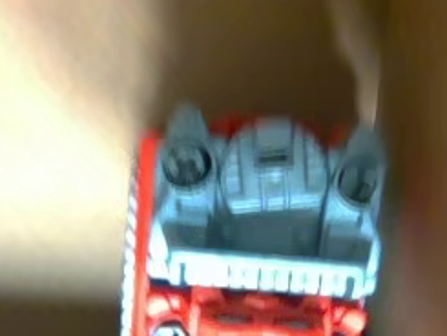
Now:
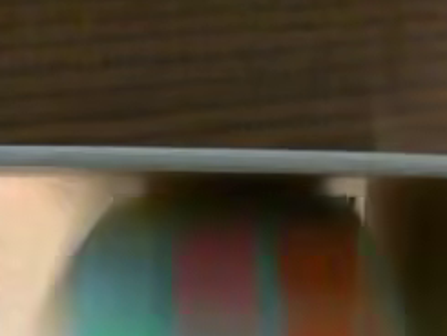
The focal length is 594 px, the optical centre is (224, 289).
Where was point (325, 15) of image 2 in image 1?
out of view
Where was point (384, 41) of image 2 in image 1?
out of view
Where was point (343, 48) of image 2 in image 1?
out of view
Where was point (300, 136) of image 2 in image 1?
out of view
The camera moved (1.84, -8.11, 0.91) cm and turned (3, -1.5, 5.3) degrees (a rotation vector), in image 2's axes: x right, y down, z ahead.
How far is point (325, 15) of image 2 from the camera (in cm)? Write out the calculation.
Same point in image 1: out of view, so can't triangulate
Depth ≈ 16.7 cm
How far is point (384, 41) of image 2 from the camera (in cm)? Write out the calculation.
Same point in image 1: out of view, so can't triangulate
Depth ≈ 16.8 cm
